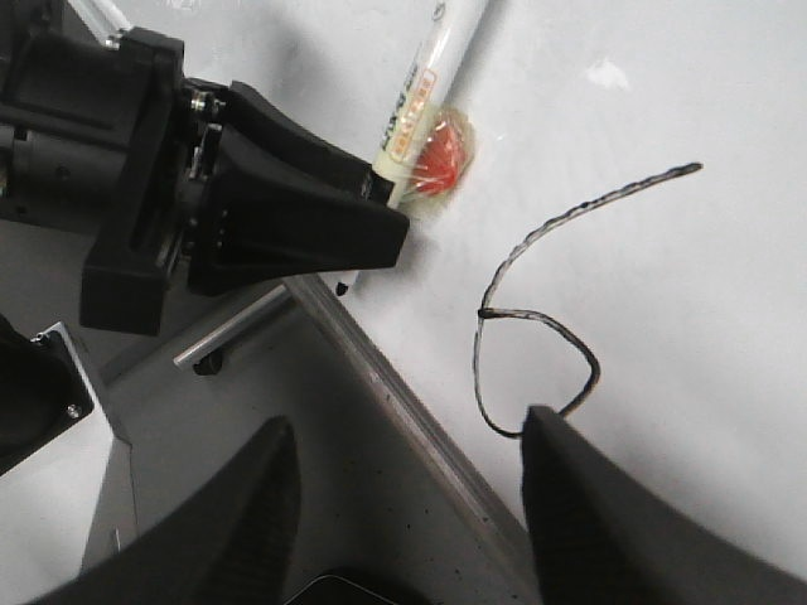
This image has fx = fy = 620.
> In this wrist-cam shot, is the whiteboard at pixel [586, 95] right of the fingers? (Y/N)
Y
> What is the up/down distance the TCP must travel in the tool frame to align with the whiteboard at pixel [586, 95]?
up 0.060m
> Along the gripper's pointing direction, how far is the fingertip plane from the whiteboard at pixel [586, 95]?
0.106m
